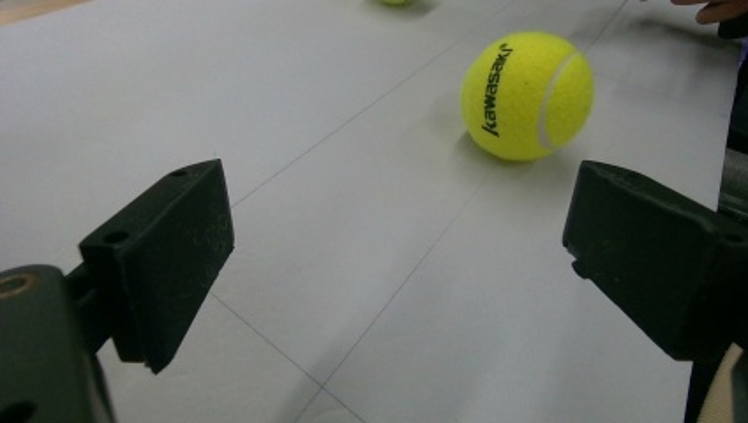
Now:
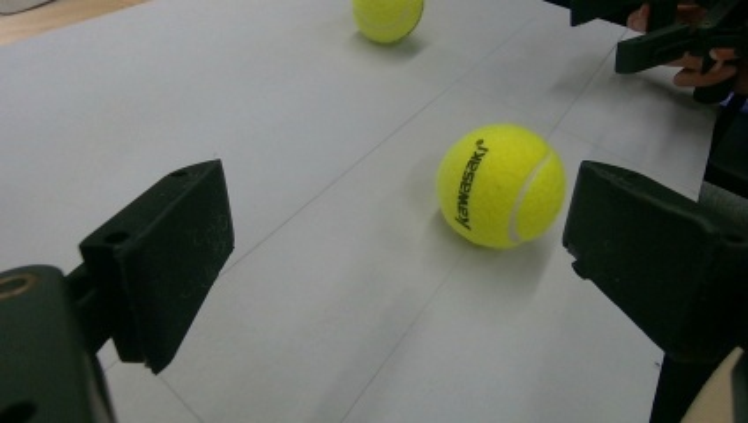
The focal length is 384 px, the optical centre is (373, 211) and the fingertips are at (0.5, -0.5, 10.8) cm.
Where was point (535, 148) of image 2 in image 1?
[561, 45]
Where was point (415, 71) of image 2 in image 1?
[428, 26]
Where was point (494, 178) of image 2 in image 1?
[521, 74]
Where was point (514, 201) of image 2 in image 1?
[543, 96]
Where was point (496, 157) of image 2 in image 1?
[522, 55]
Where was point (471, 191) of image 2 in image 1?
[498, 91]
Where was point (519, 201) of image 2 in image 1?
[548, 96]
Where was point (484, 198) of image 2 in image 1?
[512, 96]
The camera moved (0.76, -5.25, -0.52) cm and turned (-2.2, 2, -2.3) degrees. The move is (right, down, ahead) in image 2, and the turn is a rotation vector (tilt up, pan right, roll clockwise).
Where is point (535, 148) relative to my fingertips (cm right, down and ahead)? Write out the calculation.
Same point in image 1: (561, 45)
Lens distortion: small
Corrected for the turn = (561, 45) rotated by (2.2, -2, 2.3) degrees = (554, 38)
Parallax in y = 38 - 148 = -110 px
Pixels from centre = 38 - 211 = -173 px
Depth = (focal length * move down - pixels from centre * move ahead) / parallax = (384 * (-5.25) - (-173) * (-0.52)) / (-110) = (-2016 - 89.96) / (-110) = -2105.96 / (-110) = 19.1 cm
Right of the camera = (x - centre x) * depth / focal length = (535 - 373) * 19.1 / 384 = 8.1 cm
Down from the camera = (y - centre y) * depth / focal length = (148 - 211) * 19.1 / 384 = -3.1 cm
From the fingertips = (right, down, depth) - fingertips = (8.1, -3.1, 19.1) - (0.5, -0.5, 10.8) = (7.6, -2.6, 8.3) cm
Would the fingertips close on that exact spot? no
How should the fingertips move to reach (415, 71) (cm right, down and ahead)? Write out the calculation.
Same point in image 1: (428, 26)
Lens distortion: small
Corrected for the turn = (428, 26) rotated by (2.2, -2, 2.3) degrees = (423, 11)
Parallax in y = 11 - 71 = -60 px
Pixels from centre = 11 - 211 = -200 px
Depth = (focal length * move down - pixels from centre * move ahead) / parallax = (384 * (-5.25) - (-200) * (-0.52)) / (-60) = (-2016 - 104) / (-60) = -2120 / (-60) = 35.3 cm
Right of the camera = (x - centre x) * depth / focal length = (415 - 373) * 35.3 / 384 = 3.9 cm
Down from the camera = (y - centre y) * depth / focal length = (71 - 211) * 35.3 / 384 = -12.9 cm
From the fingertips = (right, down, depth) - fingertips = (3.9, -12.9, 35.3) - (0.5, -0.5, 10.8) = (3.4, -12.4, 24.5) cm
Would the fingertips close on that exact spot? no
